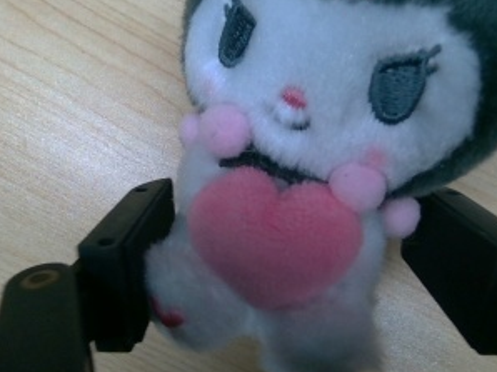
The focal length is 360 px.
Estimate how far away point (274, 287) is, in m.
0.060
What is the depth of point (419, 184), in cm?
6.1
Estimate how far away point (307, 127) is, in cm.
5.7
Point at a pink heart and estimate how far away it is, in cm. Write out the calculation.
Location: (276, 239)
Edges: (219, 180), (329, 284)
Apparent size = sqrt((329 - 219)^2 + (284 - 180)^2) = 151 px
Actual size ≈ 2.5 cm
Depth = focal length * actual size / apparent size = 360 * 2.5 / 151 = 6.0 cm
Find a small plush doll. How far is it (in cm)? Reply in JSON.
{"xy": [364, 89], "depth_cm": 5.4}
